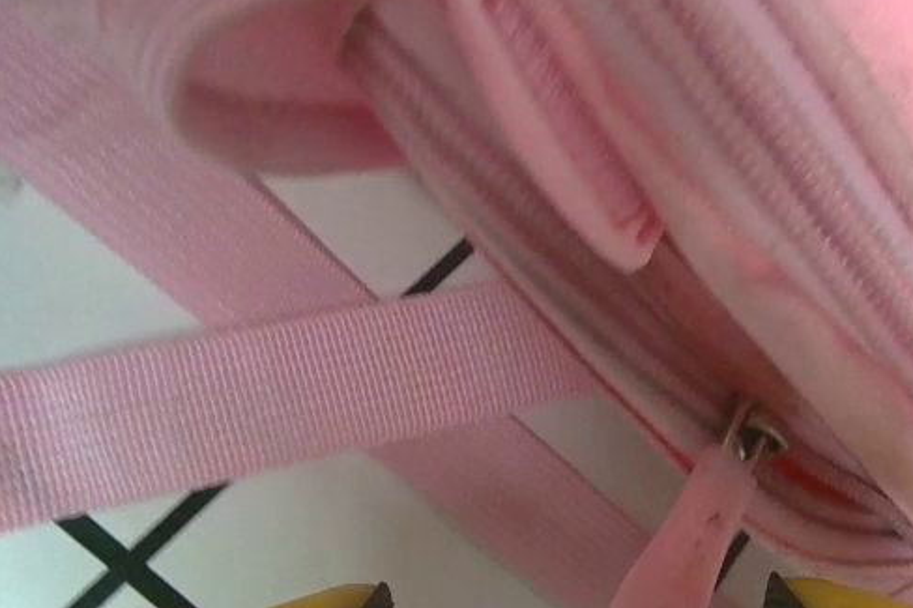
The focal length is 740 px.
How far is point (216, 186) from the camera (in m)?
0.14
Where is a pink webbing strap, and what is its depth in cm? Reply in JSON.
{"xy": [73, 434], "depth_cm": 12.4}
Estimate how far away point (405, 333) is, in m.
0.15
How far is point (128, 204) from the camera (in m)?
0.13
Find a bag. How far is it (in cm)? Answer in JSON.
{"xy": [797, 163], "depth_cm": 7.2}
